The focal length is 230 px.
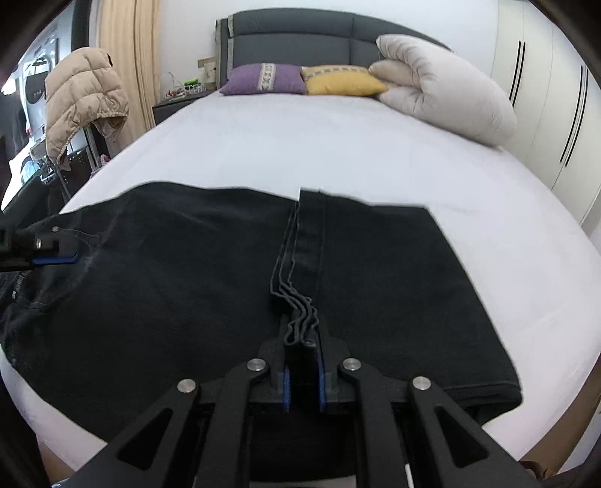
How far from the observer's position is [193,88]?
123.2 centimetres

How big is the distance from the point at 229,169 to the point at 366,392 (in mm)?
338

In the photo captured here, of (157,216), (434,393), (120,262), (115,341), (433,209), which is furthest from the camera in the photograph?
(433,209)

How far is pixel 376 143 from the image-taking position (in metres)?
0.437

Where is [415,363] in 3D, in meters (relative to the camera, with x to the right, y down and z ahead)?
(0.072, 0.063, 0.122)

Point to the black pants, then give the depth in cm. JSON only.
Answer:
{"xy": [188, 278], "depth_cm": 15.6}

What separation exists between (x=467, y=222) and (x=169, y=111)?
6.045ft

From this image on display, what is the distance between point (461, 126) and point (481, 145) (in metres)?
0.124

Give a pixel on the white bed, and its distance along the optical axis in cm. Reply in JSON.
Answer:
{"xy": [300, 143], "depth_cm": 40.0}

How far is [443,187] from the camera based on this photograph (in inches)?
13.13

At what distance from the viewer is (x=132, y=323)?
0.410 ft

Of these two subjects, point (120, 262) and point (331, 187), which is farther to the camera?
point (331, 187)

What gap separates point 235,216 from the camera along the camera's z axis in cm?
21.0

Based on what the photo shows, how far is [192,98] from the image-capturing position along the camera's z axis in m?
1.178

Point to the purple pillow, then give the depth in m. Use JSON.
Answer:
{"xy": [269, 78], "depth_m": 0.834}

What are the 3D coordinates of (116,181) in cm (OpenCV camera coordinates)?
(-34.3, -15.0, 30.7)

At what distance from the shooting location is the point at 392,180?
32.5cm

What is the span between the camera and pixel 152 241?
0.184 m

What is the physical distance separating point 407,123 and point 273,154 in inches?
22.42

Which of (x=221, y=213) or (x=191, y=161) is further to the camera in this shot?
(x=191, y=161)
